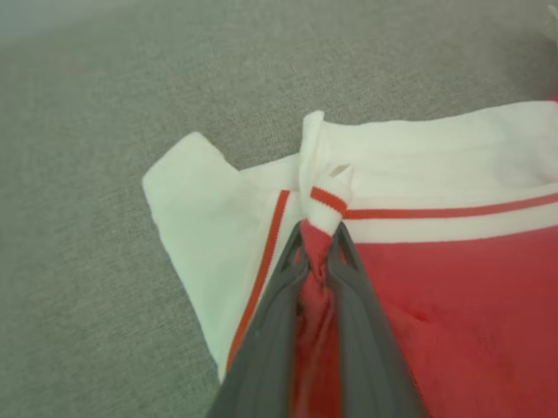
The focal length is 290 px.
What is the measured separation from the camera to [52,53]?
19.8 centimetres

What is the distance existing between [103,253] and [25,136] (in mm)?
97

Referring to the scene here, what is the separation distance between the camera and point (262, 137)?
15.8 cm

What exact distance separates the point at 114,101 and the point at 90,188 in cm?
5.9

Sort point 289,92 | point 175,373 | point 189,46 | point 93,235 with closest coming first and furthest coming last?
1. point 175,373
2. point 93,235
3. point 289,92
4. point 189,46

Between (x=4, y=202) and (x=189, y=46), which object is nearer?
(x=4, y=202)

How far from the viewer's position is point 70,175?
16.2 cm

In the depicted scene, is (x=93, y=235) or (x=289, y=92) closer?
(x=93, y=235)

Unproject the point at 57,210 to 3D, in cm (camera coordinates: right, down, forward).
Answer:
(-11.3, 0.1, 15.6)

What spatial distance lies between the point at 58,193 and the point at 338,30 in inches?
7.76

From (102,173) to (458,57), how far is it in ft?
0.747

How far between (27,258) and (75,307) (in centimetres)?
3.9

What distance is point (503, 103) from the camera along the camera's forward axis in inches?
6.04

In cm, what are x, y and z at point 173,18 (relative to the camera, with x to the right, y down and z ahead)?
(-7.7, -13.9, 20.9)

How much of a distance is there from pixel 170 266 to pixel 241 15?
0.596 ft

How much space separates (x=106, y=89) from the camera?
185 millimetres

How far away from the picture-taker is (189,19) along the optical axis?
0.679ft

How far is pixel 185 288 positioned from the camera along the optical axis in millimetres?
133

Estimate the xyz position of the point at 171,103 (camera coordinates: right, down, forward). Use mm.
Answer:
(-63, -63, 174)

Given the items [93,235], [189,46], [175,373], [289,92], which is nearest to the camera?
[175,373]

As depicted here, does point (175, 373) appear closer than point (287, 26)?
Yes

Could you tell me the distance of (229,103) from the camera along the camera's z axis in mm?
169

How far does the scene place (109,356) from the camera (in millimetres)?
129
